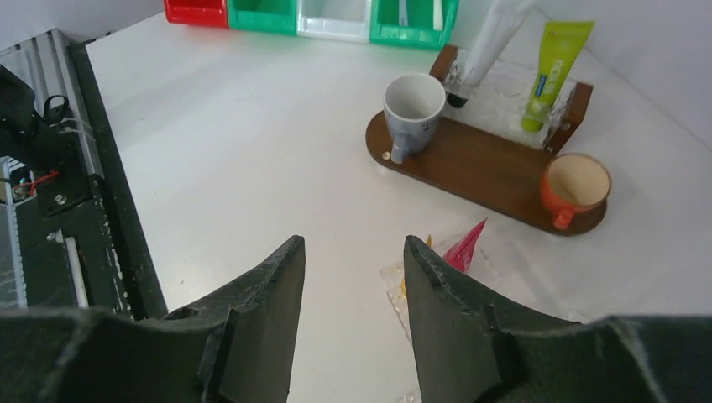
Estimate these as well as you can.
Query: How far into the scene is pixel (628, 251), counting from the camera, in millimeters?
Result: 421 millimeters
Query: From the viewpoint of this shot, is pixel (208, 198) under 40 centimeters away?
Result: no
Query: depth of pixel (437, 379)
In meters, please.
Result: 0.090 meters
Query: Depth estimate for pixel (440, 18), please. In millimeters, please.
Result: 572 millimeters
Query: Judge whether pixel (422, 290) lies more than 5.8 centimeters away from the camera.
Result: yes
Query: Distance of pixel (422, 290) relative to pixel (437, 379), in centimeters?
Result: 2.4 centimeters
